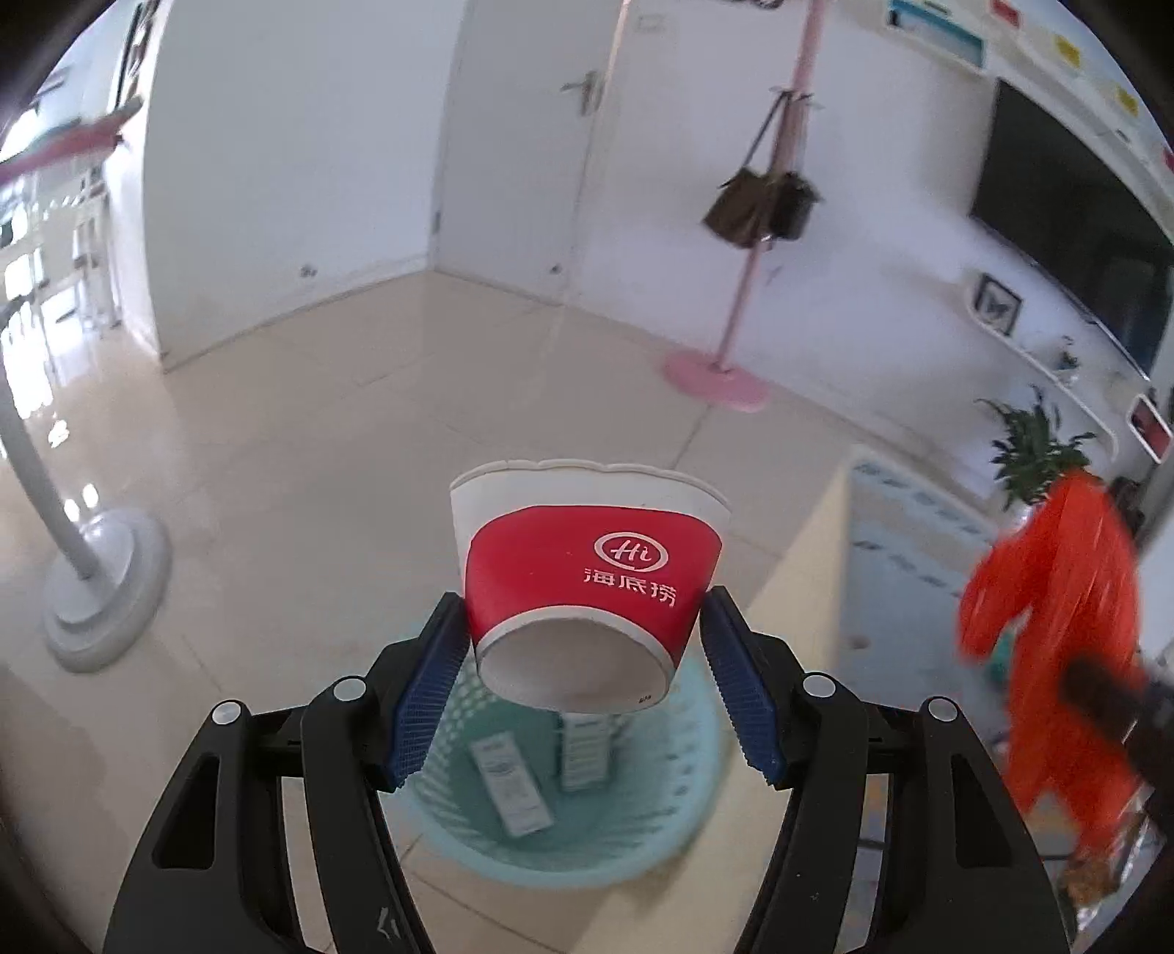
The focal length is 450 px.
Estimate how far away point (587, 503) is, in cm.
13.0
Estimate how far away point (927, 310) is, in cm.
114.1
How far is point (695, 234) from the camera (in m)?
1.392
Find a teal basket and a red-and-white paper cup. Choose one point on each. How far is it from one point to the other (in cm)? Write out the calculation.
Teal basket: at (585, 836), depth ≈ 36.7 cm
Red-and-white paper cup: at (588, 564), depth ≈ 10.8 cm
Difference across the image ≈ 34.3 cm
Depth difference = 36.7 − 10.8 = 25.9 cm
Total distance = √(difference across the image² + depth difference²) = √(34.3² + 25.9²) = 43.0 cm
